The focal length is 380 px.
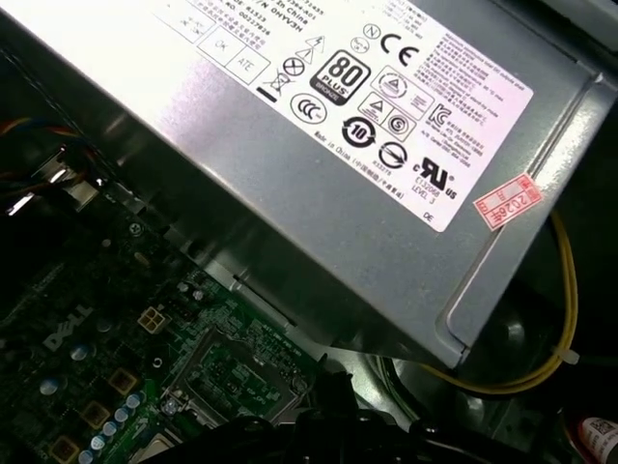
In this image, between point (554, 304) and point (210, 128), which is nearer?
point (210, 128)

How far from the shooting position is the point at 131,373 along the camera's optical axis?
18.4 centimetres

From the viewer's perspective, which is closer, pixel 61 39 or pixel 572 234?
pixel 61 39

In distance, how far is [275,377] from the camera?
197mm

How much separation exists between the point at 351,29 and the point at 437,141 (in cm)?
3.1

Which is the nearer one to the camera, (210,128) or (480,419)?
(210,128)

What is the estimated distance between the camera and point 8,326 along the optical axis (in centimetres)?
18.7

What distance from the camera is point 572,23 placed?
0.289 feet

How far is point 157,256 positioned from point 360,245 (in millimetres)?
162

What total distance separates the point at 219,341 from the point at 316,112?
153 millimetres

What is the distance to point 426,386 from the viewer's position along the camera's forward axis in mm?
215

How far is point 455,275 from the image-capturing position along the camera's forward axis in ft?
0.237

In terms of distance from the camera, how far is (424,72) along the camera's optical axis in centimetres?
8.3

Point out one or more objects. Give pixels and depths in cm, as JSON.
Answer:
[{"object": "grey power supply", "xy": [319, 185], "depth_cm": 7.4}]

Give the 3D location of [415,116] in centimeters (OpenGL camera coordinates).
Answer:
(2.2, 2.5, -8.0)

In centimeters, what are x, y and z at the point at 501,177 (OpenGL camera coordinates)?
(4.0, 1.2, -7.9)

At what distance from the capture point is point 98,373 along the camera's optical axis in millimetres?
186

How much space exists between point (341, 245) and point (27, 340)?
0.192m
